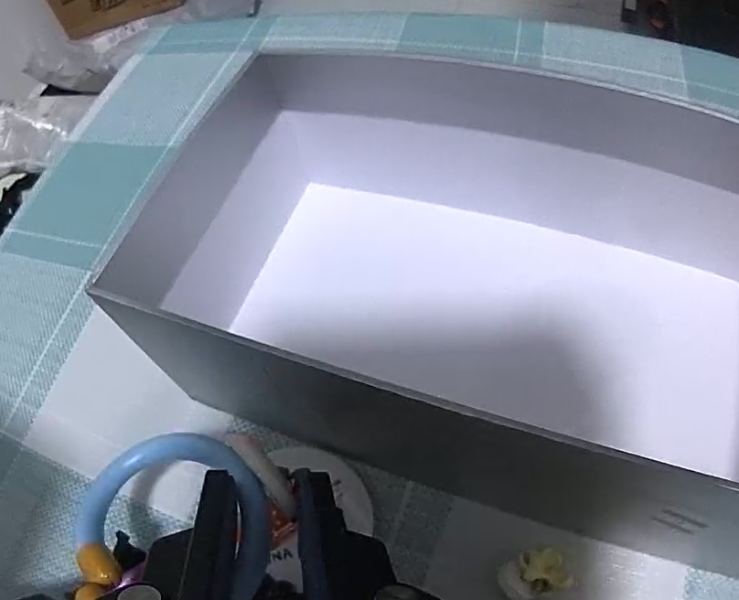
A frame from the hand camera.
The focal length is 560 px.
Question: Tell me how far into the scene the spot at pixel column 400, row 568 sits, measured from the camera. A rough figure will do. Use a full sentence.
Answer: The camera is separated from the spot at pixel column 400, row 568 by 13 cm.

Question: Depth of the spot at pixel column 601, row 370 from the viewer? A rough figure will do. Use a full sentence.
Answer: The scene depth at the spot at pixel column 601, row 370 is 15 cm.

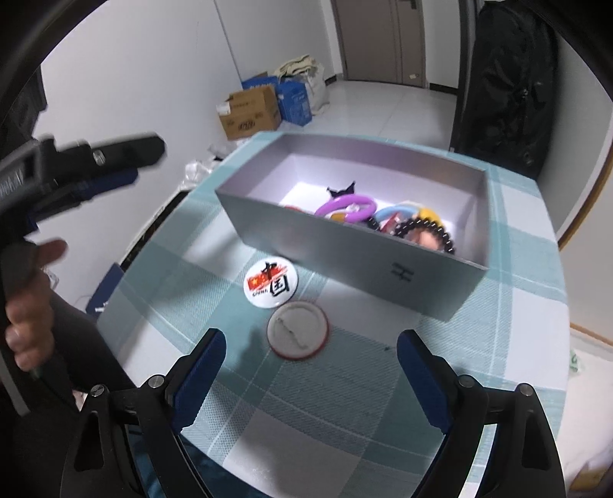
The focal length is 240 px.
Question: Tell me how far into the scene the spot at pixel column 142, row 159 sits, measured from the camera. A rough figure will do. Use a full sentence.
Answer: The camera is separated from the spot at pixel column 142, row 159 by 9 cm.

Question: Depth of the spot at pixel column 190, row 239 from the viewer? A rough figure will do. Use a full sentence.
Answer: The scene depth at the spot at pixel column 190, row 239 is 23 cm.

